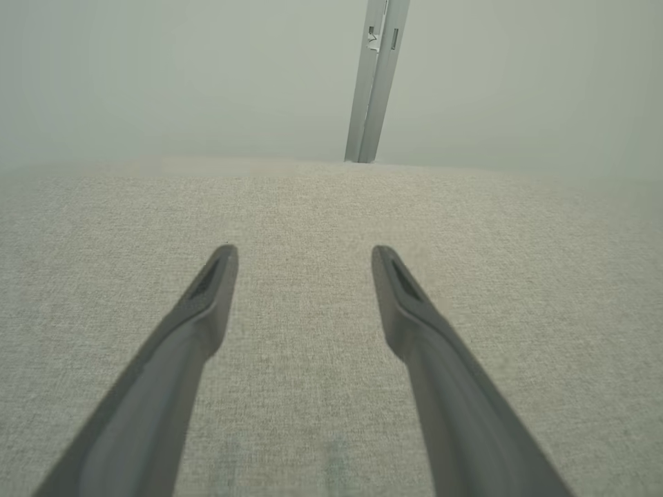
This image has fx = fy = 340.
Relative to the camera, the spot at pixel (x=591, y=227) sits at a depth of 14 inches.
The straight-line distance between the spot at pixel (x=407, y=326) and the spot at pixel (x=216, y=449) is 5 inches.
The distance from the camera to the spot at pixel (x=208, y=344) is 3 inches.
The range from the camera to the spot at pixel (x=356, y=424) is 7 inches.
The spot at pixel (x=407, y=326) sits 3 inches from the camera.
